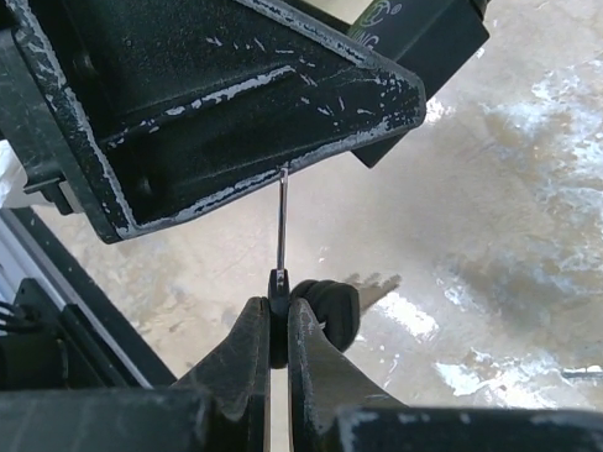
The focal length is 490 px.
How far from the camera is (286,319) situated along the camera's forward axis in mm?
130

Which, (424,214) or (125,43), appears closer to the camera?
(125,43)

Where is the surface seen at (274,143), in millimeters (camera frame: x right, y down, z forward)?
(-7, -21, 124)

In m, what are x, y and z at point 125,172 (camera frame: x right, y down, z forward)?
(-0.040, -0.012, 0.111)

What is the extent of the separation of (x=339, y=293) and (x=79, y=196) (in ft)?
0.31

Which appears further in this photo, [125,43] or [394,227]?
[394,227]

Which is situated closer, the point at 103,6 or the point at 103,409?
the point at 103,409

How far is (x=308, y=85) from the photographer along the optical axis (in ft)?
0.39

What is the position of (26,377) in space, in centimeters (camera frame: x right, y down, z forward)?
(-23.0, 12.7, 39.0)

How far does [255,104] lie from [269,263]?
219 millimetres

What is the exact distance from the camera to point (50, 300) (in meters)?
0.47

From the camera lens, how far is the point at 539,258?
0.788 feet

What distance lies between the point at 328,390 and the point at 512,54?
237 mm

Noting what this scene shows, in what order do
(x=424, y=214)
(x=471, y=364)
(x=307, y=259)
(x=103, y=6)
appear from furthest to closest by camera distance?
(x=307, y=259) > (x=424, y=214) > (x=471, y=364) > (x=103, y=6)

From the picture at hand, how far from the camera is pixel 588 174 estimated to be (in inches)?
9.14

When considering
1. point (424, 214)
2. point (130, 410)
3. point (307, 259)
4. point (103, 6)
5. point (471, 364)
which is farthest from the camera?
point (307, 259)

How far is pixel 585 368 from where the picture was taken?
225 mm

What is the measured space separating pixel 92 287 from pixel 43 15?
1.279 feet

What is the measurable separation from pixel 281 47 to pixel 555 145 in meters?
0.18

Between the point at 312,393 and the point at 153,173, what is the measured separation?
0.233ft

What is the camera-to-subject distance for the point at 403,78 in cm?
12.3

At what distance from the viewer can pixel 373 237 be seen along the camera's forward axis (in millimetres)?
289

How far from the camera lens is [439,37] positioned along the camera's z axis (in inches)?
5.25
